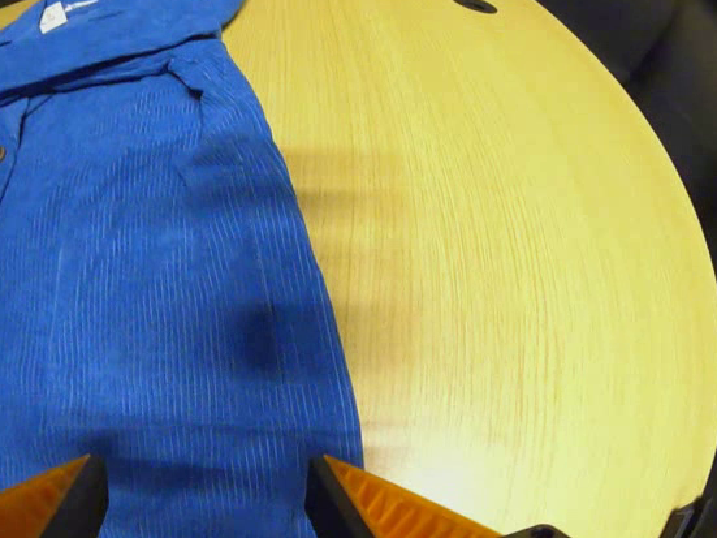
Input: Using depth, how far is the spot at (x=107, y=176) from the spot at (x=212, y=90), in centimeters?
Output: 9.4
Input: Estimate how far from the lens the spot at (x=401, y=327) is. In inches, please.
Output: 7.9
